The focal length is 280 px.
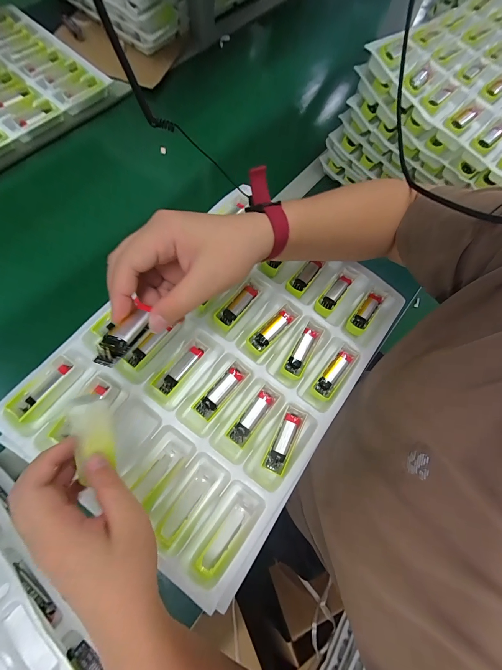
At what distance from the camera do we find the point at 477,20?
579 millimetres

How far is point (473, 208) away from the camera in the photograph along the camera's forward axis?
0.885 feet

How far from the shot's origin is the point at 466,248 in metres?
0.272

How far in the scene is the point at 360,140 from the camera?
539mm

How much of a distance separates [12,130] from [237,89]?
784mm

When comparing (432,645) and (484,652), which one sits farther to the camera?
(432,645)

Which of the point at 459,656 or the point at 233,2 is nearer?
the point at 459,656

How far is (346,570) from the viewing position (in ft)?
0.791

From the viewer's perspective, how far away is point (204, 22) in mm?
789

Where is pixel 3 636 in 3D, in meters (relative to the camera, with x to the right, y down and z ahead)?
(-0.242, 0.300, 0.261)

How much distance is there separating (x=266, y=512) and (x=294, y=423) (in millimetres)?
101

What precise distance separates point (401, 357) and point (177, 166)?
813 millimetres

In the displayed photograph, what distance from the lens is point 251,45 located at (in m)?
0.960

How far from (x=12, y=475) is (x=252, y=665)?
65.2cm

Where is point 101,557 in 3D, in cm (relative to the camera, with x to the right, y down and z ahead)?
(-10.4, 16.0, 19.0)

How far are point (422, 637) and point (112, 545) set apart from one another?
215 millimetres

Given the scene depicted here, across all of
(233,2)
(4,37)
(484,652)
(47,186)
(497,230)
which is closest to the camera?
(484,652)

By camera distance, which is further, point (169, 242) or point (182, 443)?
point (182, 443)

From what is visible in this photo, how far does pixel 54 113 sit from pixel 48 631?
2.707ft

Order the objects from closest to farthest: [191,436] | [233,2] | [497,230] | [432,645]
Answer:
[432,645]
[497,230]
[191,436]
[233,2]

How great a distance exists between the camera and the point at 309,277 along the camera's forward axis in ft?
1.422

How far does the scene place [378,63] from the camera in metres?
0.461

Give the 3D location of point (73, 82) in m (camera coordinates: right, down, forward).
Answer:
(-0.360, -0.505, 0.640)
